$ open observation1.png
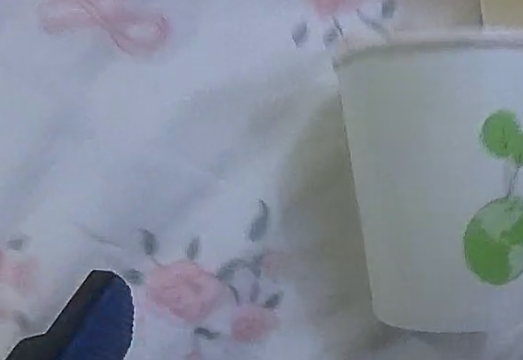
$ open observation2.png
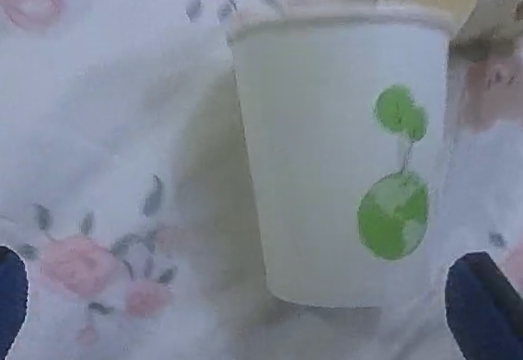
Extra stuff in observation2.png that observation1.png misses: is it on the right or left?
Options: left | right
right

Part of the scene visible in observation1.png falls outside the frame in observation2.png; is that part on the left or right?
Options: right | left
left

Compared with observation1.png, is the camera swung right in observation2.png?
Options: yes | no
yes

